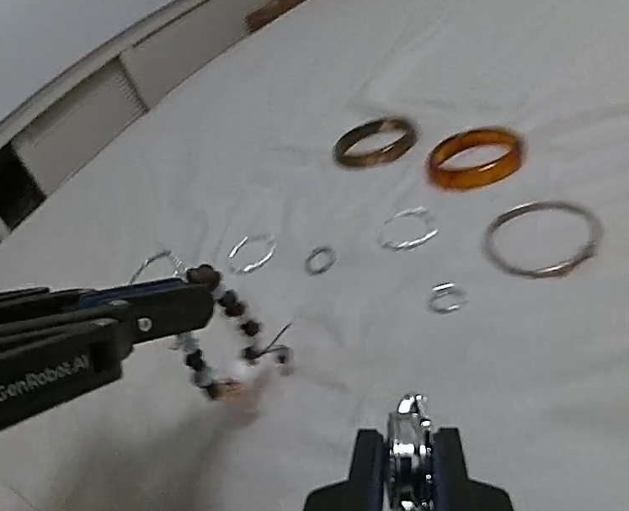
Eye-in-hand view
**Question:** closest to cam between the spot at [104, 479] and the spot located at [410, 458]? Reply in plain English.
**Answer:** For the spot at [104, 479] versus the spot located at [410, 458], closer to the camera is the spot located at [410, 458].

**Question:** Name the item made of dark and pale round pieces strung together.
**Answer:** A beaded bracelet

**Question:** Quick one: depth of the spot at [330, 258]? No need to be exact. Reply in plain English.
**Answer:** The spot at [330, 258] appears at a camera distance of 35 centimeters.

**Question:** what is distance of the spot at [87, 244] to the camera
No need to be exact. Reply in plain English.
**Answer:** The distance from the camera to the spot at [87, 244] is 56 centimeters.

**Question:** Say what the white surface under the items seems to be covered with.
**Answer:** Fabric, like a sheet

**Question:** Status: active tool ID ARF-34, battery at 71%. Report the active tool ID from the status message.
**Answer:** ARF-34

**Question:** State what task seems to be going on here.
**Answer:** Picking up or sorting jewelry

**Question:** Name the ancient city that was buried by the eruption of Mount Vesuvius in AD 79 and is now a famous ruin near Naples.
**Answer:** Pompeii

